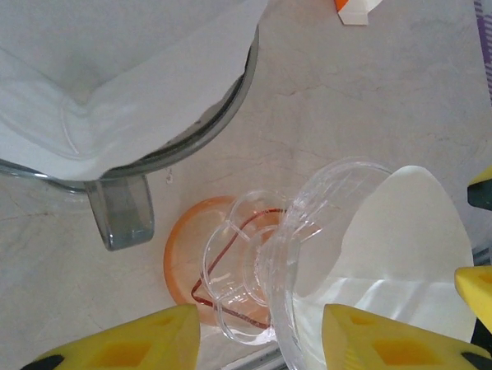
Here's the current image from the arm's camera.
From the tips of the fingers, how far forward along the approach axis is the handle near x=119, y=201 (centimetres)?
1.0
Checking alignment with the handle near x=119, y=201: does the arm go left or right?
left
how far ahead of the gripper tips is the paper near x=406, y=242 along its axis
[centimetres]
5.5
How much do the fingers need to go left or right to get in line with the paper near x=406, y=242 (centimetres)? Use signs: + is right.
+6.7
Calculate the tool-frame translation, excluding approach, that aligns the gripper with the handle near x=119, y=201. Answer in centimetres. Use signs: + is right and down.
(-3.8, -3.3)
